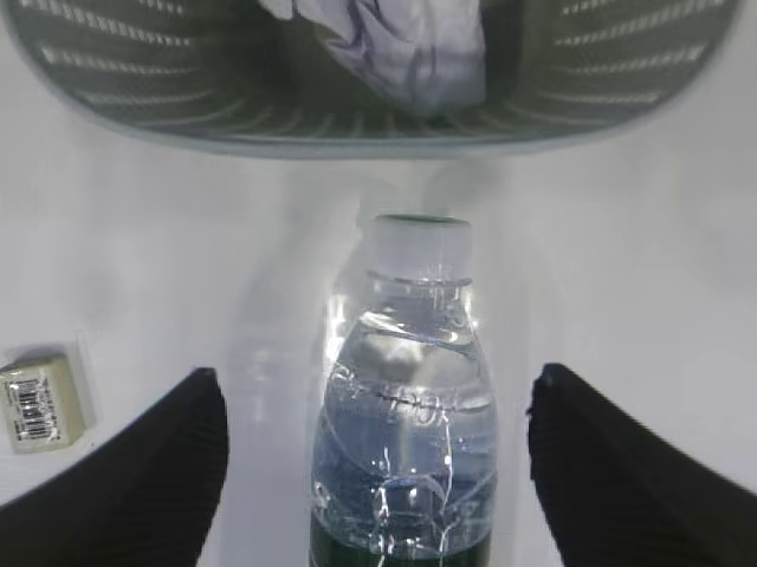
Query: How far must the jaws travel forward to reach the level of the eraser at x=41, y=403, in inches? Tell me briefly.
Result: 2.8 inches in the pointing direction.
Query: In the left-right direction, how far is the eraser at x=41, y=403 from the fingers, in inches? Tell me briefly.
Result: 4.6 inches to the left, approximately.
Query: Relative to the claw's center line in the wrist camera, how far up or down is the eraser at x=41, y=403, in inches? Tell me briefly.
Result: 2.3 inches down relative to the gripper axis.
